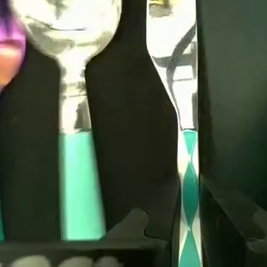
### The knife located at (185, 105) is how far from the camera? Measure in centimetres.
About 12.3 cm.

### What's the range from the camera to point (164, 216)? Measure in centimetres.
About 7.0 cm.

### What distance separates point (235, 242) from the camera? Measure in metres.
About 0.062 m.

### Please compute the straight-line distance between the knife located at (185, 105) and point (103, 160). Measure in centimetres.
About 4.2 cm.

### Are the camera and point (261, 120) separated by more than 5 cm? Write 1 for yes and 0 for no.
1

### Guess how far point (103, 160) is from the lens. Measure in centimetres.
About 12.6 cm.

